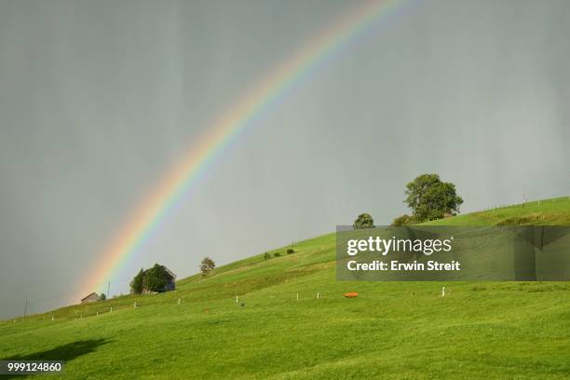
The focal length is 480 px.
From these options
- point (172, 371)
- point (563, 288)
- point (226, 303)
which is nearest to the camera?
point (172, 371)

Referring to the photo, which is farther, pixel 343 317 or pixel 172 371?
pixel 343 317

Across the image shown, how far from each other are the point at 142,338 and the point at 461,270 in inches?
1825

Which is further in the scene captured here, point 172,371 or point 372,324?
point 372,324

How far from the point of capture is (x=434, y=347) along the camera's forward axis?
31.8 metres

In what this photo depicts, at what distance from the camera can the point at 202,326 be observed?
48250 mm

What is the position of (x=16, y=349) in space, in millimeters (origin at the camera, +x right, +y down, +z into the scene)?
(-28388, 16875, 51219)

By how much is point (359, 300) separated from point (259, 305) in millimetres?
13644

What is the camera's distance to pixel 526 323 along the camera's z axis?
116 ft

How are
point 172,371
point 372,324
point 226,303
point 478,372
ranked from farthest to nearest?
point 226,303
point 372,324
point 172,371
point 478,372

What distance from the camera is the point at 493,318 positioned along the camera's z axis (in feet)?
135

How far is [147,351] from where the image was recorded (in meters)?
39.8

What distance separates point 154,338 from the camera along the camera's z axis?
44.6 m

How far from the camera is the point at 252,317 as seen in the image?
168ft

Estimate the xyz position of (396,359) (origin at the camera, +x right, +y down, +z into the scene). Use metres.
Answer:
(6.74, 10.24, 29.38)

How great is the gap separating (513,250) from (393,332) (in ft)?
140

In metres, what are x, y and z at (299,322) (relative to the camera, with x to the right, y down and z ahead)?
(1.39, 12.77, 46.66)

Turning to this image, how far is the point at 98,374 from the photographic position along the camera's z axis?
115 ft

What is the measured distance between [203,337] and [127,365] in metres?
8.32

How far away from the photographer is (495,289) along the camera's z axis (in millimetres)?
56406

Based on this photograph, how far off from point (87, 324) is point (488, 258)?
194ft

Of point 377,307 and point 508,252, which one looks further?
point 508,252

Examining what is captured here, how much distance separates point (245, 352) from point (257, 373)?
5.94 metres
